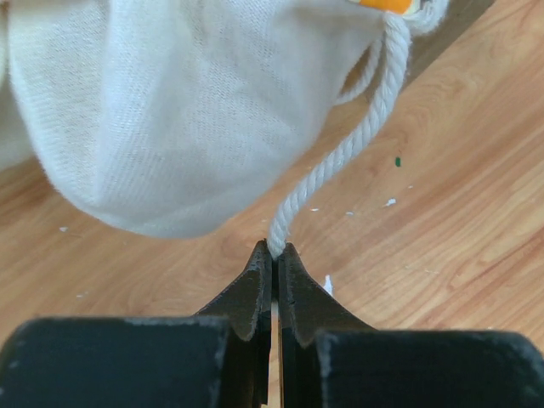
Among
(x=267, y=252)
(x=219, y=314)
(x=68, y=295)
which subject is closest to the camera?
(x=219, y=314)

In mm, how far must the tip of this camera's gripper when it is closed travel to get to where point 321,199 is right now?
80

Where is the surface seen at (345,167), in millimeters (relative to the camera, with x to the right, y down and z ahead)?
(45, -22, 223)

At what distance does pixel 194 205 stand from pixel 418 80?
0.182 metres

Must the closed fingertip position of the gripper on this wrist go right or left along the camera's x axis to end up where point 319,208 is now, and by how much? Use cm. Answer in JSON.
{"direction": "right", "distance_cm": 2.6}

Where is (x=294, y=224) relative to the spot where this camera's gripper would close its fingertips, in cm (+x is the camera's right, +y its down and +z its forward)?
(1.1, -0.6, 7.0)

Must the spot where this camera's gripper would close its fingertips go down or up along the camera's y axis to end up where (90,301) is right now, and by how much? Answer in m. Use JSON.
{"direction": "down", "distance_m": 0.038}

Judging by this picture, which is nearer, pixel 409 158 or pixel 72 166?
pixel 72 166

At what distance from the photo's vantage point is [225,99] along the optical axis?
0.314 feet

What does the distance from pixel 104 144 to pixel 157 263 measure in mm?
139

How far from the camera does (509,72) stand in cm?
23.0

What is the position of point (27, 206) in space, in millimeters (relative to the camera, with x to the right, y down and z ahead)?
(-143, 2, 216)

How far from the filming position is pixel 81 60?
8.8cm

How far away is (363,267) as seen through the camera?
219 mm

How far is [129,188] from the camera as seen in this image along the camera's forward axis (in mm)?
95

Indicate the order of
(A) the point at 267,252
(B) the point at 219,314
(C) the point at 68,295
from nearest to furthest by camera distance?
(B) the point at 219,314 < (A) the point at 267,252 < (C) the point at 68,295

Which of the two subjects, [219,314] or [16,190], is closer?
[219,314]

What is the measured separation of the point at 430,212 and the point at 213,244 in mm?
133

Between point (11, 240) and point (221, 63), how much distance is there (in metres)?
0.194

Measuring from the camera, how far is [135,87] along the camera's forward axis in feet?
0.275

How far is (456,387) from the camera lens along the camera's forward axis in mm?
31

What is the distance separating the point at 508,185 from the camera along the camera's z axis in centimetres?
22.5

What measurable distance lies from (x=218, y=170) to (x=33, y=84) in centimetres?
4.9

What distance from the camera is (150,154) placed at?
9.1 centimetres

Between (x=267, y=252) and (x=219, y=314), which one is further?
(x=267, y=252)

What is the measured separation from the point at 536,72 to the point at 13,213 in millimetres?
334

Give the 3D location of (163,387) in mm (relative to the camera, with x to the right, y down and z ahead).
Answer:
(-9, 15, 31)
